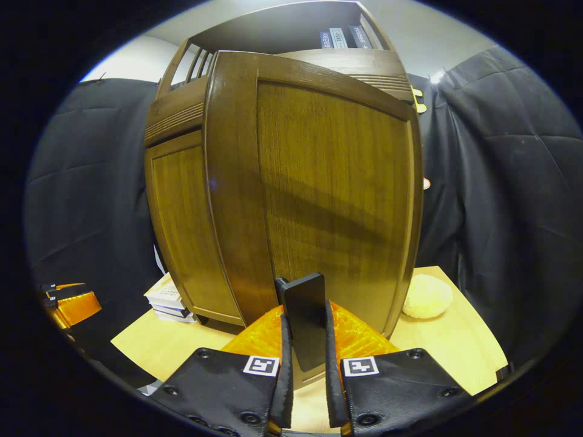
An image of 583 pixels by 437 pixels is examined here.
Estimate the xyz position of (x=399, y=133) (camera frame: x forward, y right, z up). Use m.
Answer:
(0.196, 0.133, 0.125)

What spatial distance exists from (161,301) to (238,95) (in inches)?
27.46

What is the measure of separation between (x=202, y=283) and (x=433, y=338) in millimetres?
620

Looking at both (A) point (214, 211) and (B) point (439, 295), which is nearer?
(A) point (214, 211)

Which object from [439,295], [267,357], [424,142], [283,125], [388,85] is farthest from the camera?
[424,142]

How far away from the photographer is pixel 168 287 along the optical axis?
0.55 m

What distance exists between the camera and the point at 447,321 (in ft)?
1.14

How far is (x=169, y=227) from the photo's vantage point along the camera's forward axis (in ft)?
1.23

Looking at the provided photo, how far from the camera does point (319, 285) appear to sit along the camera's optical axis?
4.55 inches

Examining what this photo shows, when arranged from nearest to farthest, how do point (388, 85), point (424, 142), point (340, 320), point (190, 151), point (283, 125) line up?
1. point (340, 320)
2. point (283, 125)
3. point (388, 85)
4. point (190, 151)
5. point (424, 142)

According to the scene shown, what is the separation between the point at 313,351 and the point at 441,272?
0.80 meters

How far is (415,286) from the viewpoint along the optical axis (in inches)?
17.44

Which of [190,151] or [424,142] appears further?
[424,142]

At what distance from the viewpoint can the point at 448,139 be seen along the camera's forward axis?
67.6 cm

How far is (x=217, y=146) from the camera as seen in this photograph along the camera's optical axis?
10.6 centimetres

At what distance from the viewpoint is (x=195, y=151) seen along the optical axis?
30.1 centimetres

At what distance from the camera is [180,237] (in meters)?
0.37

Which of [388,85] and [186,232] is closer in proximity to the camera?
[388,85]

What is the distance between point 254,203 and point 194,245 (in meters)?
0.31

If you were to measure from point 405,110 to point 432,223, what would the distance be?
865mm

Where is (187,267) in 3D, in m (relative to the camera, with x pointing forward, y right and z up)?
(0.399, -0.247, -0.129)

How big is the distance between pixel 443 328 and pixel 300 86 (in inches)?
26.06

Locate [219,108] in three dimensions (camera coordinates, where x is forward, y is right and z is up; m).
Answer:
(0.098, -0.047, 0.078)
